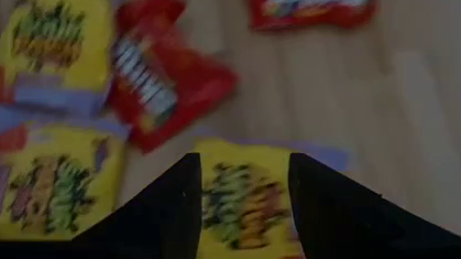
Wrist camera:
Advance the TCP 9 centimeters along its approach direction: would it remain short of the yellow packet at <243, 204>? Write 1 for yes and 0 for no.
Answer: 0
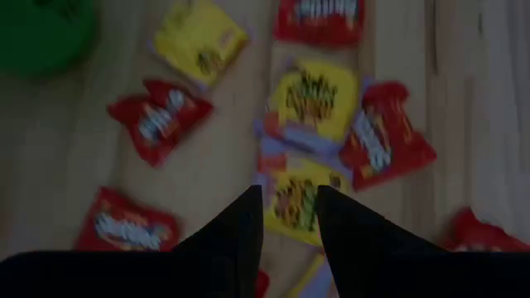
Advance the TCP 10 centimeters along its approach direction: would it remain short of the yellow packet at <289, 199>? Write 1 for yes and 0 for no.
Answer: 0
